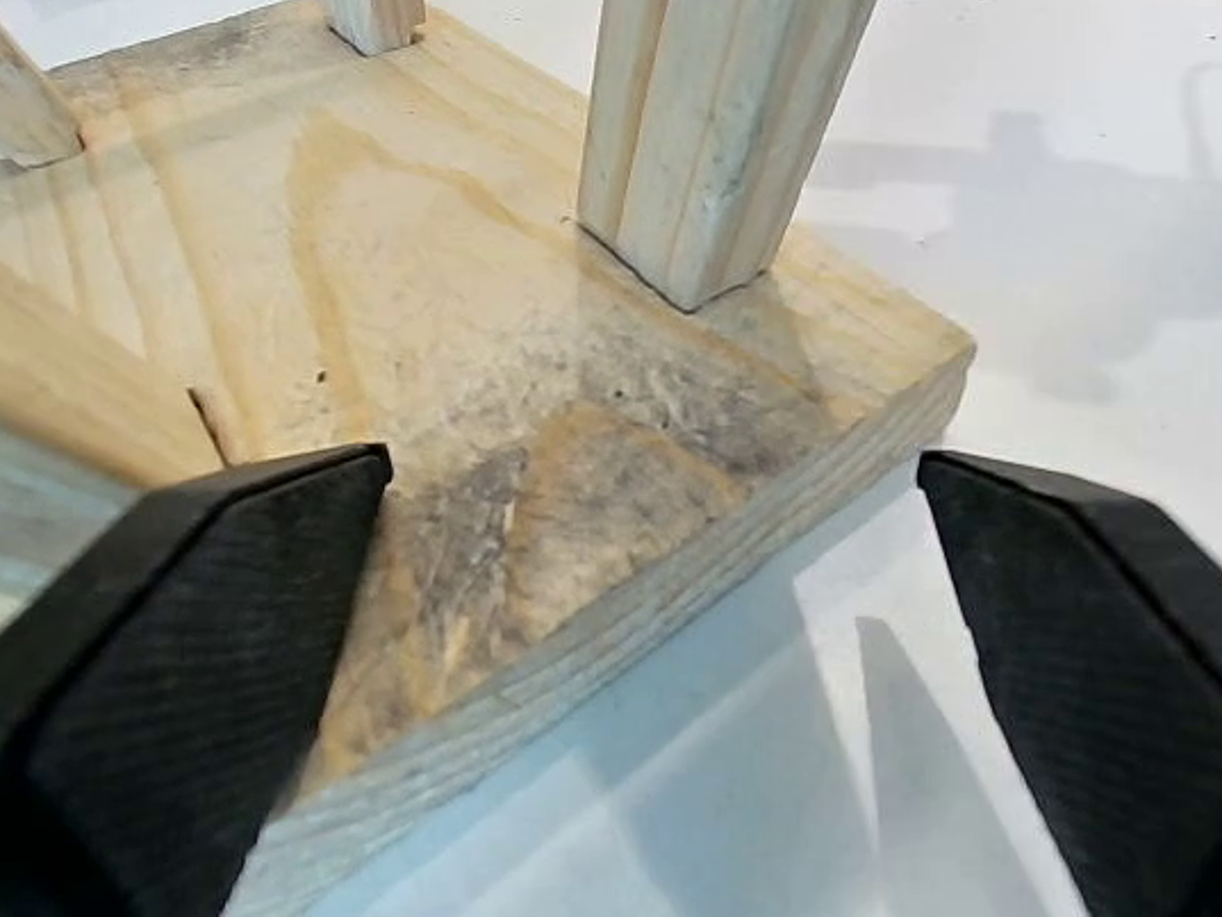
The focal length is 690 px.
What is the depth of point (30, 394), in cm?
7.4
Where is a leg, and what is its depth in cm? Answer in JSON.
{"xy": [736, 53], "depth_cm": 9.7}
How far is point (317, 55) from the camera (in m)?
0.200
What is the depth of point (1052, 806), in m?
0.069
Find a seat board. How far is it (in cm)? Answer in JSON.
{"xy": [476, 397], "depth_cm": 11.1}
